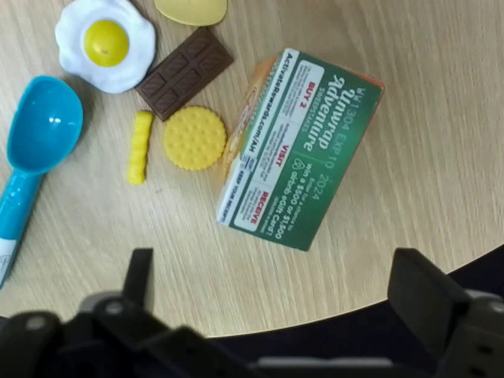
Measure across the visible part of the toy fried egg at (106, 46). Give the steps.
Physical size ≈ 6.7 cm
Opposite edges: (58, 46), (154, 46)
Apparent size = 154 - 58 = 96 px
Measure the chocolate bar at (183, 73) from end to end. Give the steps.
Physical size ≈ 6.5 cm
Opposite edges: (148, 104), (219, 42)
Apparent size = sqrt((219 - 148)^2 + (104 - 42)^2) = 94 px
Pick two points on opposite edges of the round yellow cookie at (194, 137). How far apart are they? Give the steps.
Physical size ≈ 4.7 cm
Opposite edges: (194, 106), (194, 170)
Apparent size = 170 - 106 = 64 px
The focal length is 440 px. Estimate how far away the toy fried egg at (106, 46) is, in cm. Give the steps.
Distance = focal length * physical size / apparent size = 440 * 6.7 / 96 = 30.7 cm
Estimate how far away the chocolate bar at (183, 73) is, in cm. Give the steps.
Distance = focal length * physical size / apparent size = 440 * 6.5 / 94 = 30.4 cm
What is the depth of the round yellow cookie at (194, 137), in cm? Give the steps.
Distance = focal length * physical size / apparent size = 440 * 4.7 / 64 = 32.3 cm
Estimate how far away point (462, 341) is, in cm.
9.5
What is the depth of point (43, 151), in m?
0.31
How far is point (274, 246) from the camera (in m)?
0.35
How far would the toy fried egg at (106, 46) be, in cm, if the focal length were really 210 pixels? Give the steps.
Distance = focal length * physical size / apparent size = 210 * 6.7 / 96 = 14.7 cm
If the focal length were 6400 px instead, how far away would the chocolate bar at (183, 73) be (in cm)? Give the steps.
Distance = focal length * physical size / apparent size = 6400 * 6.5 / 94 = 442.6 cm
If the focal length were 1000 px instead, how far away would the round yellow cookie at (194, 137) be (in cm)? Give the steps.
Distance = focal length * physical size / apparent size = 1000 * 4.7 / 64 = 73.4 cm
